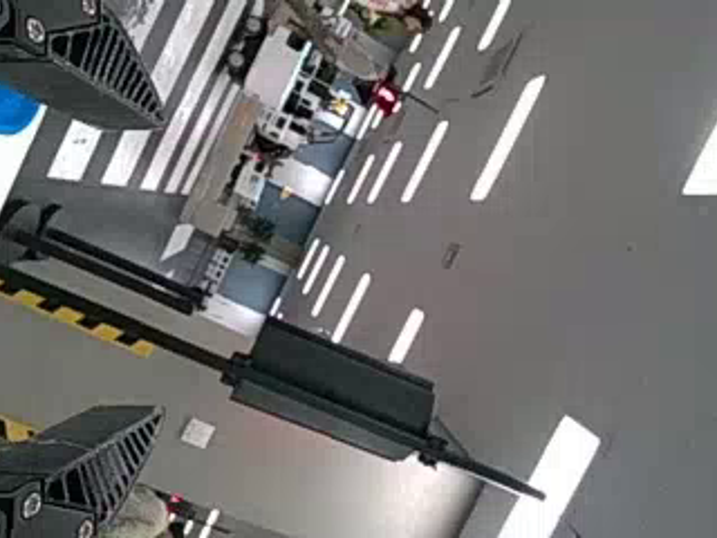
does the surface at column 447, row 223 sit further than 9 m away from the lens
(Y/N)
N.
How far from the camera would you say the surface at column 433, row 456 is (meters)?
Close to 1.70 m.
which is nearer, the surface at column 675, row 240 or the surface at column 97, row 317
Going with the surface at column 97, row 317.
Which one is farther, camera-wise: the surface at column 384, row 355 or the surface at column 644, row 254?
The surface at column 384, row 355.
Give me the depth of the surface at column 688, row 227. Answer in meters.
Close to 2.15 m.
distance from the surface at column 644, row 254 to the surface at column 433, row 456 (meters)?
Around 1.43 m, point to point.
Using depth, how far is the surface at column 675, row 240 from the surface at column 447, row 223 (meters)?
I'd say 2.55 m.
